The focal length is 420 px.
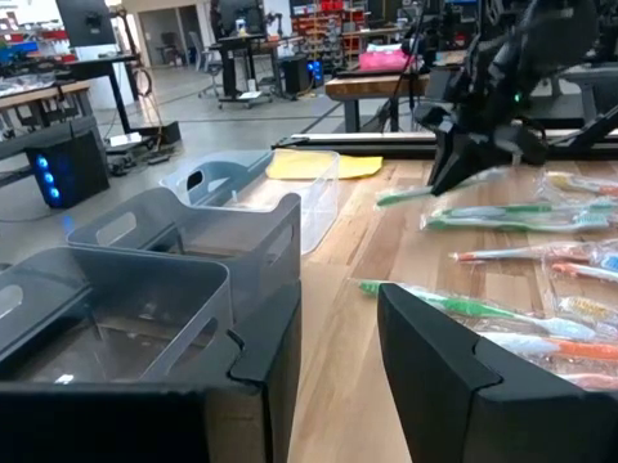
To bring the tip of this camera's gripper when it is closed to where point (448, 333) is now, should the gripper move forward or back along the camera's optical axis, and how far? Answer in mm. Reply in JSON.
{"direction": "back", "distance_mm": 33}

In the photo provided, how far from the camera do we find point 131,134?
15.675ft

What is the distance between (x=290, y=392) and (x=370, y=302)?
0.312m

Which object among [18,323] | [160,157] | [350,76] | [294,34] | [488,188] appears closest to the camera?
[18,323]

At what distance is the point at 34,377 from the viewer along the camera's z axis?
13.40 inches

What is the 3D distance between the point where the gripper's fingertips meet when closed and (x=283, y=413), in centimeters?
4.0

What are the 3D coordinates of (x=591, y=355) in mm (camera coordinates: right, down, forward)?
(206, 91, 302)

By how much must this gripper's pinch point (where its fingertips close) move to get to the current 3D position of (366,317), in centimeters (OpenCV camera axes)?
(4.2, 5.6, 26.2)

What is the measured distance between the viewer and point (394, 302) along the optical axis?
0.092m

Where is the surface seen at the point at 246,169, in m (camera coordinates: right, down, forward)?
(-0.106, -0.106, 0.709)

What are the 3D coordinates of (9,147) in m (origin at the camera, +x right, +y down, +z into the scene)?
(-2.368, -0.668, 3.241)

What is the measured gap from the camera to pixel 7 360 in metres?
0.339

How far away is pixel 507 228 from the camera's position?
489 millimetres

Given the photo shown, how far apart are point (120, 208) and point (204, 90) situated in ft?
20.873

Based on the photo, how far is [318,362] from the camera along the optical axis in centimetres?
32.9

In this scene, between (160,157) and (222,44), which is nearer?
(160,157)

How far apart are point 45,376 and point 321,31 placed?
5871 millimetres

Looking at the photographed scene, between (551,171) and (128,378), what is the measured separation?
652 millimetres

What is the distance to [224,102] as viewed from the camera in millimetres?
6255

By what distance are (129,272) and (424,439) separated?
338 mm

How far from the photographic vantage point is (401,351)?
0.087 m

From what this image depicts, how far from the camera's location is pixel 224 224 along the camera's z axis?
0.521m

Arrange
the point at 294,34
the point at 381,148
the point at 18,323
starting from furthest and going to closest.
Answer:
the point at 294,34
the point at 381,148
the point at 18,323

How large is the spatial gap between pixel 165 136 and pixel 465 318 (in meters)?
5.094

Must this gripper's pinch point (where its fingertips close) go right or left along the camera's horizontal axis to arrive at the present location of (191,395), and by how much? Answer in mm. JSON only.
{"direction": "left", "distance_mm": 19}

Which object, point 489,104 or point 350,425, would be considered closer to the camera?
point 350,425
